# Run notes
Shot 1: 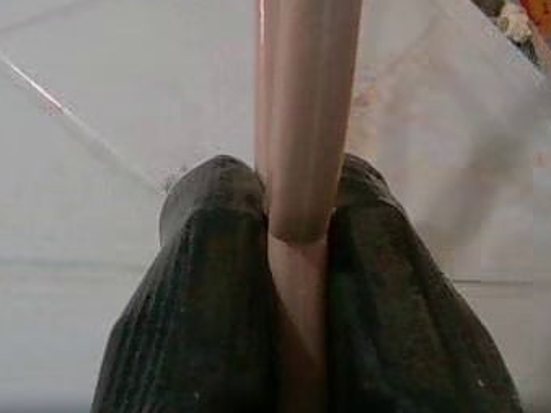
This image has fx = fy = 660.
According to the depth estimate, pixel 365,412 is 6 cm from the camera.
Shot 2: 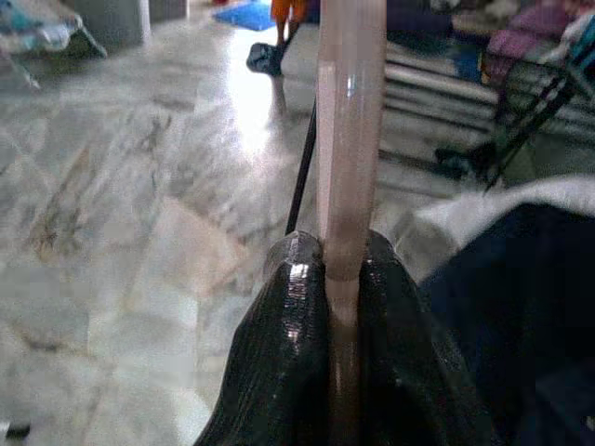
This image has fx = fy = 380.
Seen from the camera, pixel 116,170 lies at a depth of 117 cm.
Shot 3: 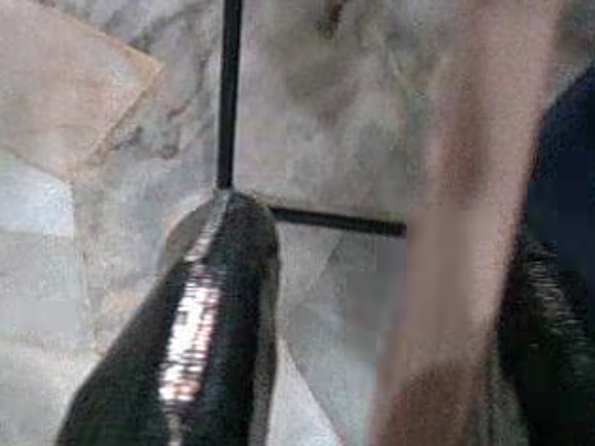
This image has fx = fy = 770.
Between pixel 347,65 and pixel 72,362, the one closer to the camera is pixel 72,362.
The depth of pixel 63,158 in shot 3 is 89 cm.
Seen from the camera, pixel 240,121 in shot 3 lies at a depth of 92 cm.
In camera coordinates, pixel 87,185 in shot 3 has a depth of 87 cm.
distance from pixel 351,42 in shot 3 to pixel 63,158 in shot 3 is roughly 40 cm
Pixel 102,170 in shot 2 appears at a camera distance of 115 cm.
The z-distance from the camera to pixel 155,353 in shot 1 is 6 cm.
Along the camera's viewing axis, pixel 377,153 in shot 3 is 91 cm out.
